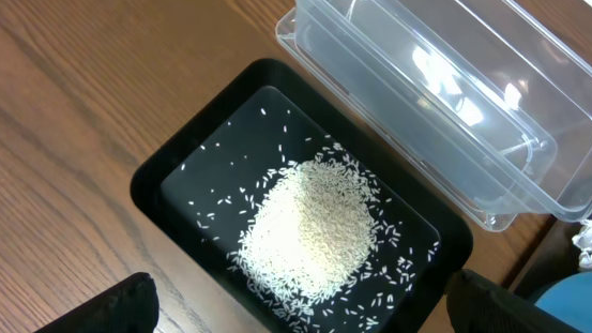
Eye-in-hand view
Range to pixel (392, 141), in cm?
about 36.8 cm
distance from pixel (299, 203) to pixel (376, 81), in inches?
about 5.4 in
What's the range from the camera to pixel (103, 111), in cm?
about 34.8 cm
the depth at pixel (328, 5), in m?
about 0.283 m
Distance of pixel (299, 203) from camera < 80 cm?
yes
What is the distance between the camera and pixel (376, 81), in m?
about 0.317 m
